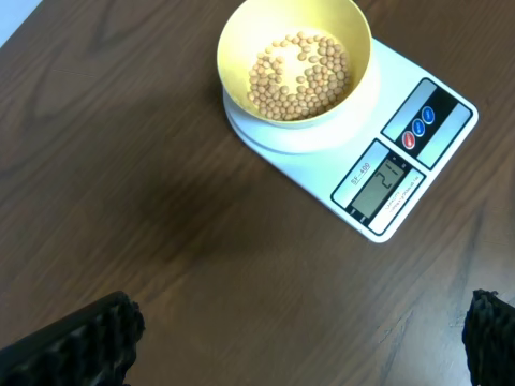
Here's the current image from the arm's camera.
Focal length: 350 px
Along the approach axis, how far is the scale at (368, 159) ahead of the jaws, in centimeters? approximately 21cm
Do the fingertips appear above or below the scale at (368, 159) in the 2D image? below
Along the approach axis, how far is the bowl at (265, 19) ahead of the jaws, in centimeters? approximately 26cm
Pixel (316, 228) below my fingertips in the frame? no
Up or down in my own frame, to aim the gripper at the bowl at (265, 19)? up
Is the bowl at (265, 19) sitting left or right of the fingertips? left
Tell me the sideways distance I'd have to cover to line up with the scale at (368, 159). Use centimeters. right by 6cm
